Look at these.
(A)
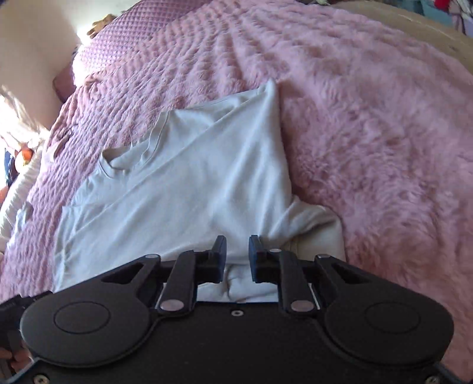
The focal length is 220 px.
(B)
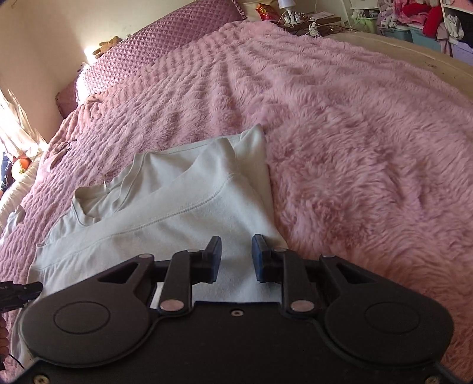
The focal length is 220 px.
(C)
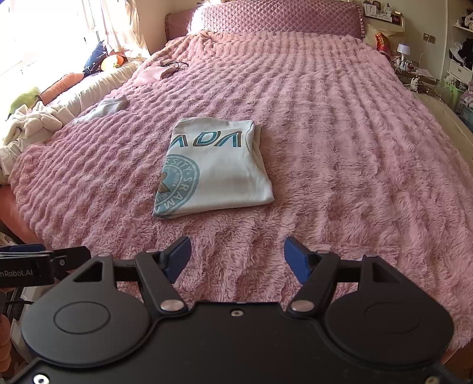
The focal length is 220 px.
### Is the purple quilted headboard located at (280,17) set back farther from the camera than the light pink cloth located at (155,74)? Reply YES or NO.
YES

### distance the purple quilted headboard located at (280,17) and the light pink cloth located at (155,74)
122.7 cm

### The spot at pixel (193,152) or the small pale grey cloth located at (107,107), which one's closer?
The spot at pixel (193,152)

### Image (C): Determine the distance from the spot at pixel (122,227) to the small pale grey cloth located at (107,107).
79.3 cm

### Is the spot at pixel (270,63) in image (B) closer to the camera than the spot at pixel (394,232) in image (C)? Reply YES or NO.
NO

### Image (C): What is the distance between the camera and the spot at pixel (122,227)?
41.4 cm

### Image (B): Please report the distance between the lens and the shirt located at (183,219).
18.4 cm

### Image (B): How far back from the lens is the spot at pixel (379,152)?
13.6 cm

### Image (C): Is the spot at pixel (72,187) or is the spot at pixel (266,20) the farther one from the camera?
The spot at pixel (266,20)

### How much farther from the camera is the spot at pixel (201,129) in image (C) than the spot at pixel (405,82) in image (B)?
42.8 cm

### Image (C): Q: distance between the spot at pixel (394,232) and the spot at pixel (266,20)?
198.6 cm

